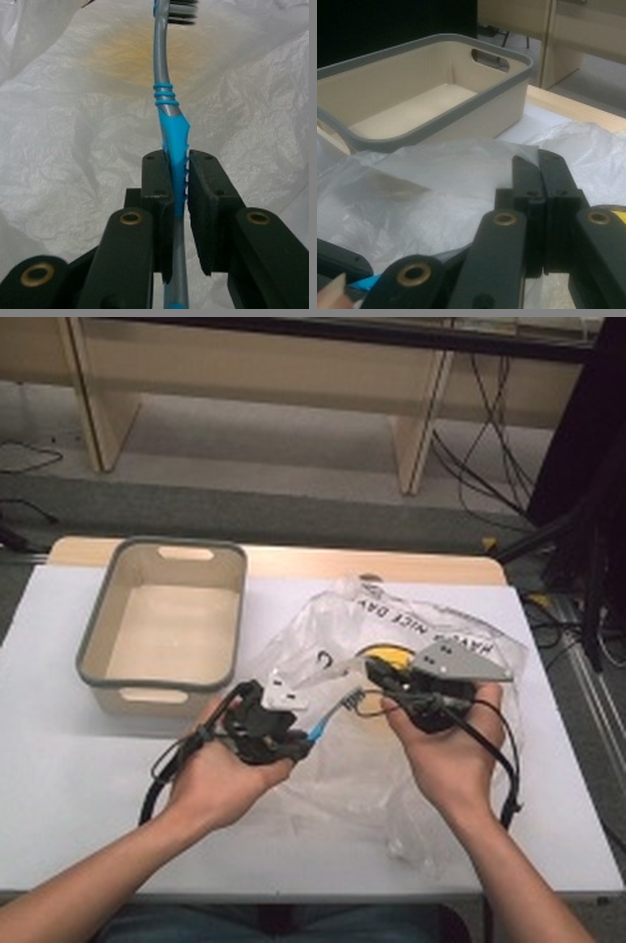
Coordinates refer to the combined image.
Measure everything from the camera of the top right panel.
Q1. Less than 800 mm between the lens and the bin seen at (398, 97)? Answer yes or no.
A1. yes

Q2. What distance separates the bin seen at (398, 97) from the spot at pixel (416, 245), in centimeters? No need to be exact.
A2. 28 cm

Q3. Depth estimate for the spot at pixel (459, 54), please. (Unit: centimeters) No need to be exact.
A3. 49 cm

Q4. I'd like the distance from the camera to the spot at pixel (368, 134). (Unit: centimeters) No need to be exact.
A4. 42 cm

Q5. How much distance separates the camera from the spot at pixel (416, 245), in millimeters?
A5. 263 mm

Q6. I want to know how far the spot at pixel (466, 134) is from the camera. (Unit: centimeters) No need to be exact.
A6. 34 cm

